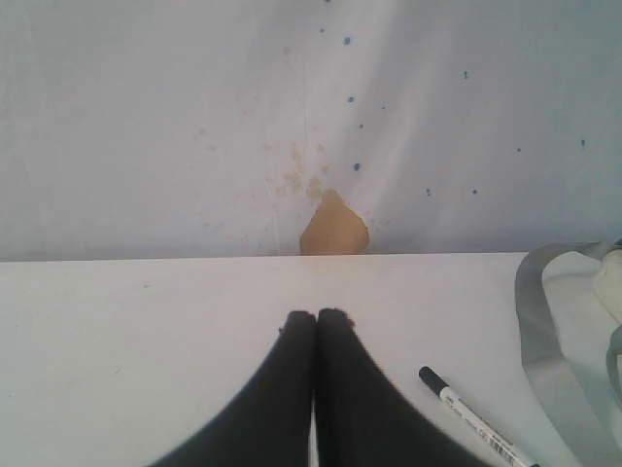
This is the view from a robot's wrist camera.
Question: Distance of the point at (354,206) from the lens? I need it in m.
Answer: Roughly 0.776 m from the viewpoint.

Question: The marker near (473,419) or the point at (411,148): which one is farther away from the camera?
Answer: Farther: the point at (411,148)

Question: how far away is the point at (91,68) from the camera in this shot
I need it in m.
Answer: It's roughly 0.692 m from the lens.

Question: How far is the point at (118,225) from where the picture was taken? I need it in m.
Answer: It's roughly 0.788 m from the lens.

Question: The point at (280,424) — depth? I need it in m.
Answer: About 0.069 m.

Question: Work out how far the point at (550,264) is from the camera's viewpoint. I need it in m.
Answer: It's 0.685 m away.

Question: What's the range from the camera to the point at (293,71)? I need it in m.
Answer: Roughly 0.696 m.

